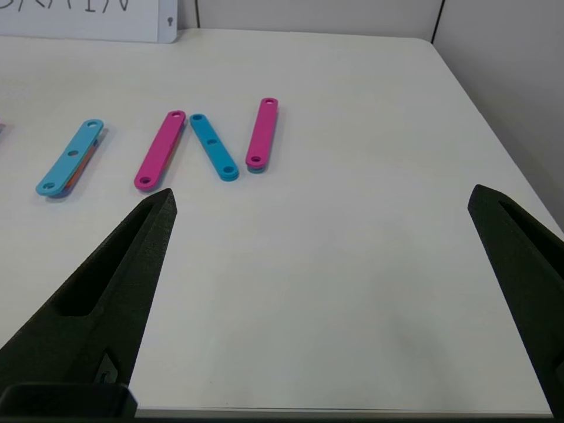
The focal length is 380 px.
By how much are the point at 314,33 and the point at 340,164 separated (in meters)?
0.365

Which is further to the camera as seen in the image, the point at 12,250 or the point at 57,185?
the point at 57,185

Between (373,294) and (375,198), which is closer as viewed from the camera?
(373,294)

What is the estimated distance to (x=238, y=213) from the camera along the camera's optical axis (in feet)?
1.043

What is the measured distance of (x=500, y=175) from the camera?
14.45 inches

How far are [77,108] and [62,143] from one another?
0.074 m

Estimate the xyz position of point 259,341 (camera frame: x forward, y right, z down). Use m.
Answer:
(0.231, -0.013, 0.079)

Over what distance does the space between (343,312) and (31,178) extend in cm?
29.9

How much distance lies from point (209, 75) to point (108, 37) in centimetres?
20.2

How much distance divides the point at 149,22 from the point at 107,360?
616 millimetres

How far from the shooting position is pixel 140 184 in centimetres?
32.8

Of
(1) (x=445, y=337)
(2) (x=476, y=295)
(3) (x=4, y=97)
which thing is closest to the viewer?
(1) (x=445, y=337)

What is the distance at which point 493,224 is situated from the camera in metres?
0.108

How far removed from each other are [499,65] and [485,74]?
0.089 feet

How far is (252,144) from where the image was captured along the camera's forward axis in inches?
14.64

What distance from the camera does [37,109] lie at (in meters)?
0.436

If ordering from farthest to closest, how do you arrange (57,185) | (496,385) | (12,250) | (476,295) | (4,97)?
(4,97) → (57,185) → (12,250) → (476,295) → (496,385)

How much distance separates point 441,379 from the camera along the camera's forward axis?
0.701ft

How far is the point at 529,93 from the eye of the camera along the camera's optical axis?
0.473 m

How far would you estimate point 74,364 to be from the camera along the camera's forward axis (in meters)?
0.070

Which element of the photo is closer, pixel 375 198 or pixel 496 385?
pixel 496 385

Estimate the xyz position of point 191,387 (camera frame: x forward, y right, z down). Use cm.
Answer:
(21.0, -5.0, 9.7)

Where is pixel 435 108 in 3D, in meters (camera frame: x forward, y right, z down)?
(0.464, 0.188, -0.126)
